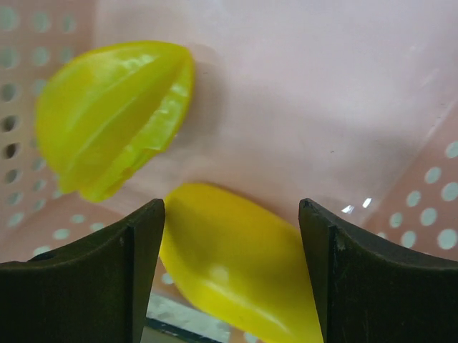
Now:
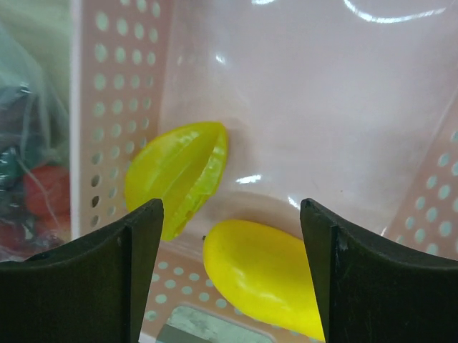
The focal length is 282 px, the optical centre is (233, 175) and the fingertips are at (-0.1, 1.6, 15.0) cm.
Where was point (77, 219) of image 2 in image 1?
out of view
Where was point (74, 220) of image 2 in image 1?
out of view
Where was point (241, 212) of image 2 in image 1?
[201, 169]
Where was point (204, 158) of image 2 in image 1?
[156, 96]
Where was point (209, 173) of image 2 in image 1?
[161, 119]
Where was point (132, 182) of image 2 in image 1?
[45, 115]
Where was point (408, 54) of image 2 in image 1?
out of view
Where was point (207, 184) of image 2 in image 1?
[157, 135]
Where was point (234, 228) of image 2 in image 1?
[197, 197]
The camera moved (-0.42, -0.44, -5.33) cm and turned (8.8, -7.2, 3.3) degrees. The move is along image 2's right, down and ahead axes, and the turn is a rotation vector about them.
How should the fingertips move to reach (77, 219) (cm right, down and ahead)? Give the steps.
In image 1: out of view, so can't triangulate
Estimated depth ≈ 16.8 cm
Right of the camera = (x - centre x) · depth / focal length = (77 - 233) · 16.8 / 282 = -9.3 cm
Down from the camera = (y - centre y) · depth / focal length = (219 - 175) · 16.8 / 282 = 2.6 cm
From the fingertips = (right, down, depth) - fingertips = (-9.3, 2.6, 16.8) - (-0.1, 1.6, 15.0) = (-9.2, 1.0, 1.8) cm
Between the fingers? no
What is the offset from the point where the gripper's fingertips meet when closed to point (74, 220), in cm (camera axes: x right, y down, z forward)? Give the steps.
In image 1: out of view, so can't triangulate
Estimated depth ≈ 16.8 cm
Right of the camera = (x - centre x) · depth / focal length = (74 - 233) · 16.8 / 282 = -9.5 cm
Down from the camera = (y - centre y) · depth / focal length = (220 - 175) · 16.8 / 282 = 2.7 cm
From the fingertips = (right, down, depth) - fingertips = (-9.5, 2.7, 16.8) - (-0.1, 1.6, 15.0) = (-9.4, 1.1, 1.8) cm
Between the fingers? no
